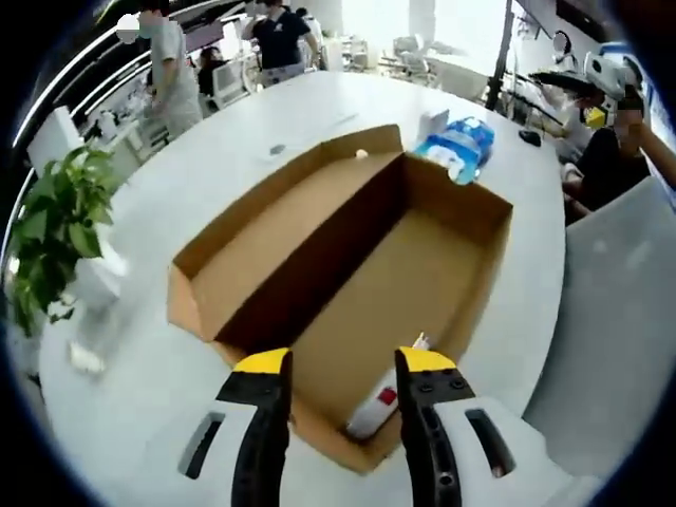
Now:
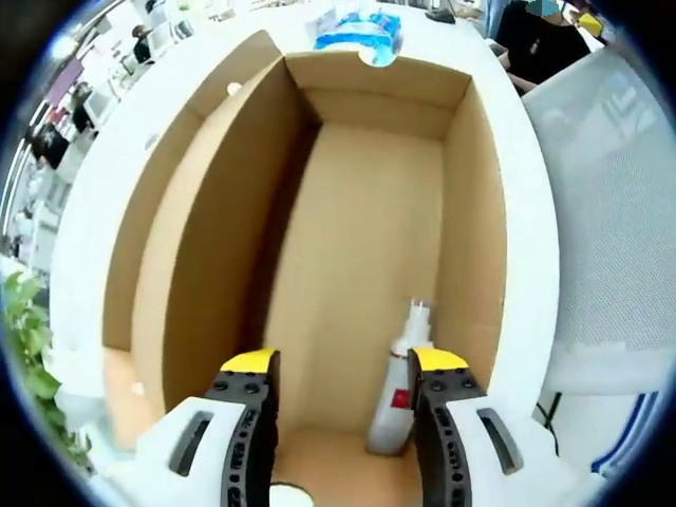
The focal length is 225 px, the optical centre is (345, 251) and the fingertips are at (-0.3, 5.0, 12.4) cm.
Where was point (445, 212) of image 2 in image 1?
[464, 296]
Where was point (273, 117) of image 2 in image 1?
[382, 191]
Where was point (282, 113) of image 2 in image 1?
[387, 190]
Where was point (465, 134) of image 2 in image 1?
[494, 246]
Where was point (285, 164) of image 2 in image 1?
[376, 225]
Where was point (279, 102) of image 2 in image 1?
[388, 183]
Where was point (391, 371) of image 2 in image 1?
[387, 374]
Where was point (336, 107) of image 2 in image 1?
[424, 199]
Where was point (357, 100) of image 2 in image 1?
[438, 200]
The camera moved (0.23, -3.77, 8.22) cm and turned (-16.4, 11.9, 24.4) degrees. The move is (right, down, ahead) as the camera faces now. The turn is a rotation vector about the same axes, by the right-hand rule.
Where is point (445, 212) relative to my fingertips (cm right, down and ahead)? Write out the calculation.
In image 1: (464, 296)
Lens distortion: too large to triangulate
Depth ≈ 17.5 cm
Right of the camera ≈ 8.5 cm
Down from the camera ≈ -3.3 cm
From the fingertips = (right, down, depth) - fingertips = (8.5, -3.3, 17.5) - (-0.3, 5.0, 12.4) = (8.8, -8.3, 5.1) cm
Would the fingertips close on that exact spot? no
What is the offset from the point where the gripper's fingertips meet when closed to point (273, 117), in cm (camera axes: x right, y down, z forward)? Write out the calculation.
In image 1: (382, 191)
Lens distortion: too large to triangulate
Depth ≈ 14.7 cm
Right of the camera ≈ -5.7 cm
Down from the camera ≈ -10.5 cm
From the fingertips = (right, down, depth) - fingertips = (-5.7, -10.5, 14.7) - (-0.3, 5.0, 12.4) = (-5.4, -15.5, 2.3) cm
Would the fingertips close on that exact spot? no
